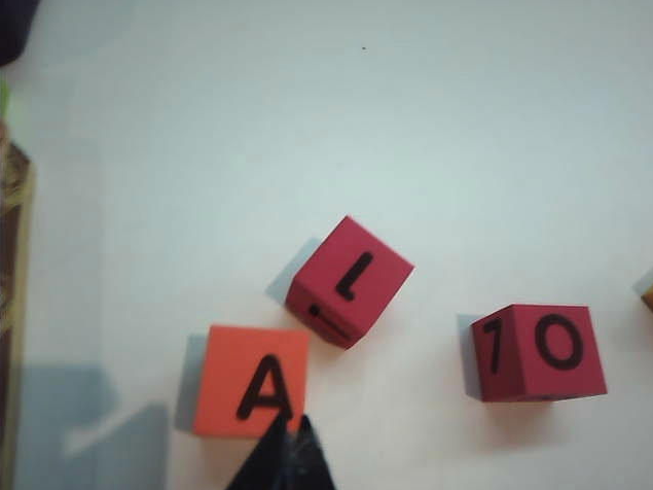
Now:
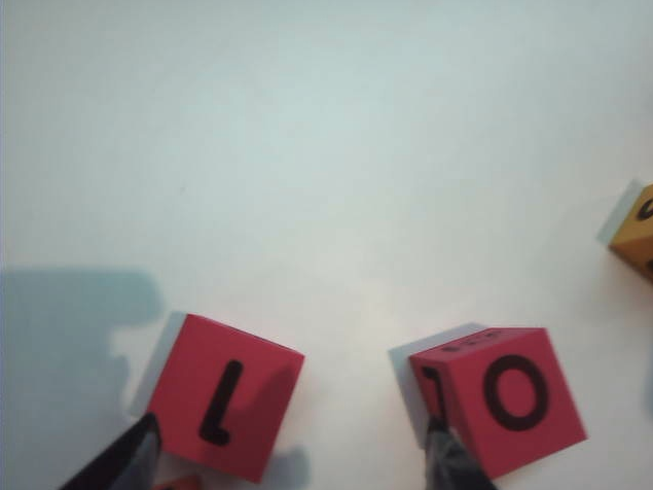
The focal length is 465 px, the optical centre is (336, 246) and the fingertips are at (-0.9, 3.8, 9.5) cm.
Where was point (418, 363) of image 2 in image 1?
[480, 325]
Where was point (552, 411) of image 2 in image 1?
[583, 363]
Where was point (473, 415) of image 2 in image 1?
[525, 346]
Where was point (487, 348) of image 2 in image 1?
[543, 305]
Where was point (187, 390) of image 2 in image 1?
[334, 260]
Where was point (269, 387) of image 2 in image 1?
[387, 276]
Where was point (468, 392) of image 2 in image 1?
[524, 329]
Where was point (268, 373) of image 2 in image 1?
[388, 268]
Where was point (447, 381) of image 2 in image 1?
[508, 320]
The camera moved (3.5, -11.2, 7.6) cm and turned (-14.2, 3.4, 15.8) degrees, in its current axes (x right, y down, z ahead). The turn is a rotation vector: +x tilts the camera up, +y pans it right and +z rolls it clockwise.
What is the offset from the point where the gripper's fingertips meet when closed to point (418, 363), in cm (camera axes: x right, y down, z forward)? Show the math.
In image 1: (480, 325)
Lens distortion: small
Corrected for the turn = (480, 325) rotated by (14.2, -3.4, -15.8) degrees = (450, 172)
Shift in y = 172 − 363 = -191 px
Pixels from centre = 172 − 246 = -74 px
Depth = (focal length × move down − pixels from centre × move ahead) / shift = (465 × (-11.2) − (-74) × 7.6) / (-191) = (-5208 − (-562.4)) / (-191) = -4645.6 / (-191) = 24.3 cm
Right of the camera = (x − centre x) × depth / focal length = (418 − 336) × 24.3 / 465 = 4.3 cm
Down from the camera = (y − centre y) × depth / focal length = (363 − 246) × 24.3 / 465 = 6.1 cm
From the fingertips = (right, down, depth) − fingertips = (4.3, 6.1, 24.3) − (-0.9, 3.8, 9.5) = (5.2, 2.3, 14.8) cm
Is that point where the fingertips would close? no
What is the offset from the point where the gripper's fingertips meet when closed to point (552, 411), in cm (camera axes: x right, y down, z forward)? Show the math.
In image 1: (583, 363)
Lens distortion: small
Corrected for the turn = (583, 363) rotated by (14.2, -3.4, -15.8) degrees = (552, 181)
Shift in y = 181 − 411 = -230 px
Pixels from centre = 181 − 246 = -65 px
Depth = (focal length × move down − pixels from centre × move ahead) / shift = (465 × (-11.2) − (-65) × 7.6) / (-230) = (-5208 − (-494)) / (-230) = -4714 / (-230) = 20.5 cm
Right of the camera = (x − centre x) × depth / focal length = (552 − 336) × 20.5 / 465 = 9.5 cm
Down from the camera = (y − centre y) × depth / focal length = (411 − 246) × 20.5 / 465 = 7.3 cm
From the fingertips = (right, down, depth) − fingertips = (9.5, 7.3, 20.5) − (-0.9, 3.8, 9.5) = (10.4, 3.5, 11.0) cm
Is that point where the fingertips would close? no
